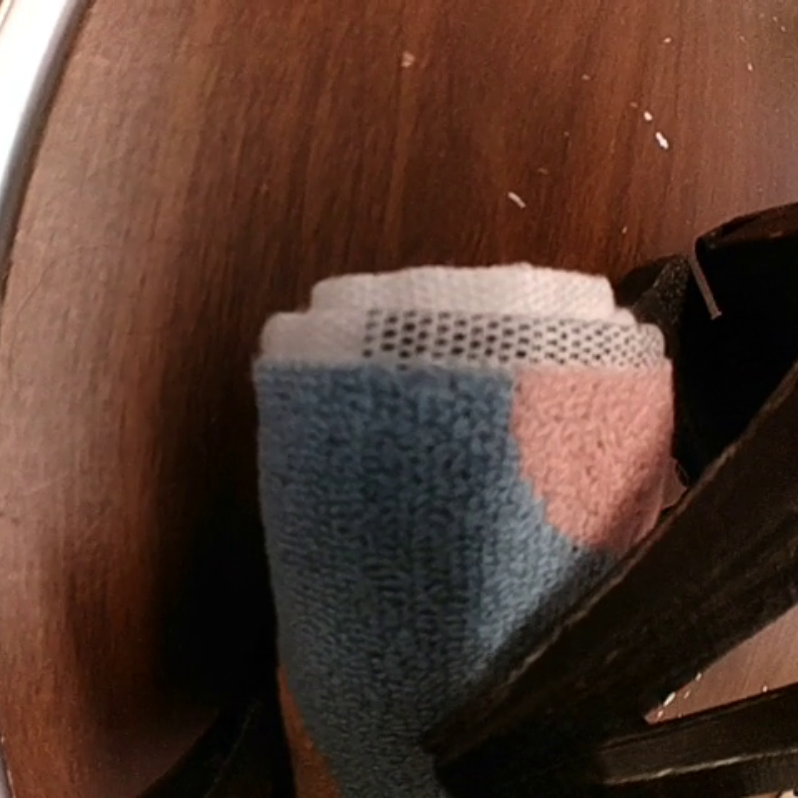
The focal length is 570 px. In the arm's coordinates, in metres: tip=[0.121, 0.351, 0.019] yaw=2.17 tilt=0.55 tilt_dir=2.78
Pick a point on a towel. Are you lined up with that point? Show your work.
Towel: pixel (467, 423)
Spot straight below the gripper: (394, 662)
Offset right in the image ≈ -0.013 m, ignoring height (the point only appears right of the landing spot because of the viewpoint)
Offset up in the image ≈ 0.056 m
Image right, in the arm's axes = (cos(yaw), sin(yaw)) = (cos(2.17), sin(2.17)) = (-0.564, 0.826)
Image up, in the arm's axes = (-sin(yaw), cos(yaw)) = (-0.826, -0.564)
Move = offset right × image right + offset up × image up = -0.013 × (-0.564, 0.826) + 0.056 × (-0.826, -0.564) = (-0.039, -0.042) m
Goal = tip + move = (0.121, 0.351) + (-0.039, -0.042) = (0.082, 0.309) m
Distance to move = √((-0.039)² + (-0.042)²) = 0.057 m
Lined up (within 0.02 m)? 0.057 ≥ 0.02, so no
